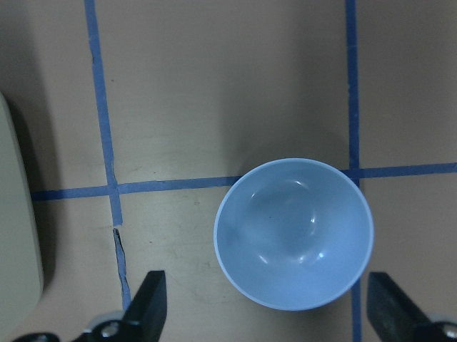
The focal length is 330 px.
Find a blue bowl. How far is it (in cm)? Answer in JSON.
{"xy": [294, 233], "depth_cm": 32.6}
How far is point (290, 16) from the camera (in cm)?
30.5
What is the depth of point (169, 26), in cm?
30.7
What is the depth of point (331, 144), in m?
0.324
